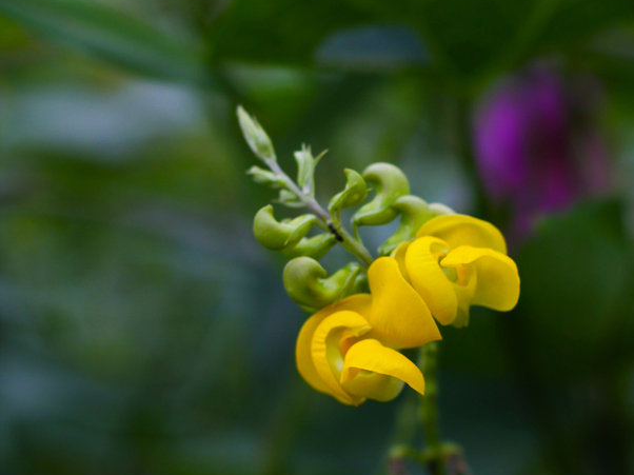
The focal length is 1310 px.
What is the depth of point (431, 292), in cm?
18.1
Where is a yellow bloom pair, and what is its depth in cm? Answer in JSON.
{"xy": [405, 309], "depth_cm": 17.8}
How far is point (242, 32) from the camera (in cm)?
27.9
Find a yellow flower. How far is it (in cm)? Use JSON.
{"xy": [459, 268], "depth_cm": 18.8}
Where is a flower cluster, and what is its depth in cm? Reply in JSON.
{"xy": [392, 279], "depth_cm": 17.8}
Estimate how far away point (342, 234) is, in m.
0.188
